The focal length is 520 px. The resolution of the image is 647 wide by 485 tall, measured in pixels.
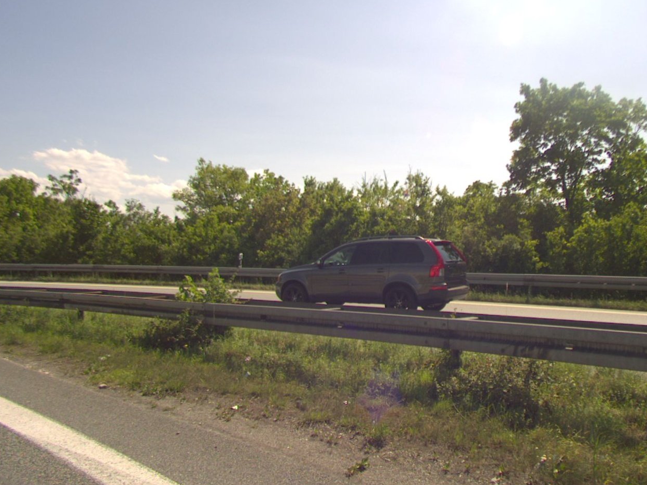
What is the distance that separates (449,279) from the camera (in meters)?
10.1

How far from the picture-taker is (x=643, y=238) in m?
14.4

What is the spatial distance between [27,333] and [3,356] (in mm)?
1630

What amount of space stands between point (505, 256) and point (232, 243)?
15659mm

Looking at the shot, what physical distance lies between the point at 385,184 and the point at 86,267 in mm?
14691

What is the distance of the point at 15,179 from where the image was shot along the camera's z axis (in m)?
42.5

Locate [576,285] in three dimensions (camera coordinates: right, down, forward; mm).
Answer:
(6723, 1101, 13146)

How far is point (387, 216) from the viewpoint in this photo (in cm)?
2142

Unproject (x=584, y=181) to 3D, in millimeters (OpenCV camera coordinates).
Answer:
(12576, -2897, 23866)

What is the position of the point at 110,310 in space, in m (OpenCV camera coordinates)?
(-3.63, 1.14, 9.29)

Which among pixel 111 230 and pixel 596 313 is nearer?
pixel 596 313

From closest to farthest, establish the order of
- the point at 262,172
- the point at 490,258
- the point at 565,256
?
the point at 490,258 < the point at 565,256 < the point at 262,172

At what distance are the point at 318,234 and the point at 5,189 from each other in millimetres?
31756

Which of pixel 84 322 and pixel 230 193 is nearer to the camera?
pixel 84 322

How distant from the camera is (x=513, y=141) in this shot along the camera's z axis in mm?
23217

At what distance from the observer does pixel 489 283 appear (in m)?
9.72

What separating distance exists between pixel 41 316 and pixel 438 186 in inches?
499

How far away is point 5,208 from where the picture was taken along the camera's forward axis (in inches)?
1619

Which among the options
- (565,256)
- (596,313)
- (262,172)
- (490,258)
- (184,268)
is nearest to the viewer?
(490,258)

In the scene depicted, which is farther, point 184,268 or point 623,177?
point 184,268

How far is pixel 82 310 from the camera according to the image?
32.0 ft

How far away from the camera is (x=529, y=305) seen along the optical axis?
13.4m

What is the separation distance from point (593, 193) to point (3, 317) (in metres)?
24.8
